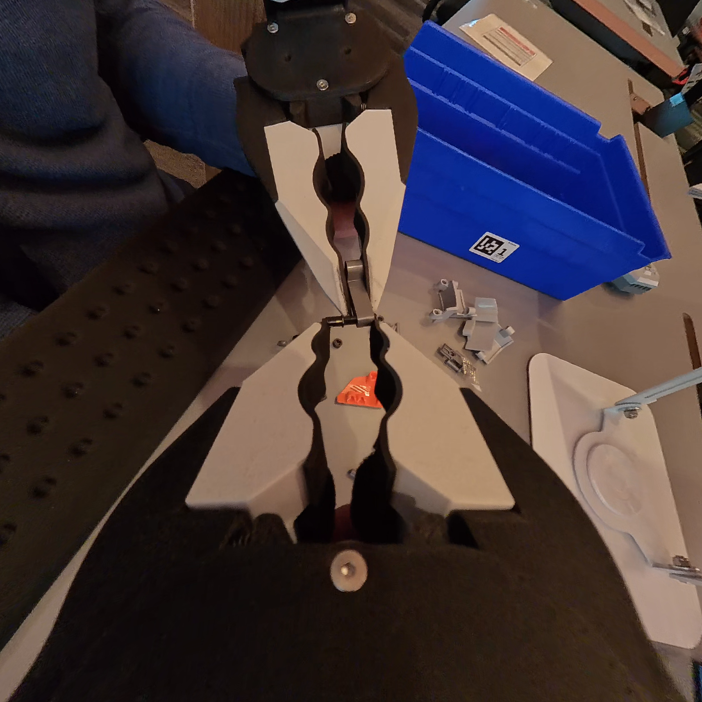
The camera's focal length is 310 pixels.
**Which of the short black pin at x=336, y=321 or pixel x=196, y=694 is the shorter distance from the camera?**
pixel x=196, y=694

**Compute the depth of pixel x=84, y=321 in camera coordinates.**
19 centimetres

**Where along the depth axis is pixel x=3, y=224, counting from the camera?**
18 centimetres

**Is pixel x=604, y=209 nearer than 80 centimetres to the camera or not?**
yes

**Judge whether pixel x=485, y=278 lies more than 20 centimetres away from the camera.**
yes

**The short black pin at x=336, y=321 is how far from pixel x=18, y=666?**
21 centimetres

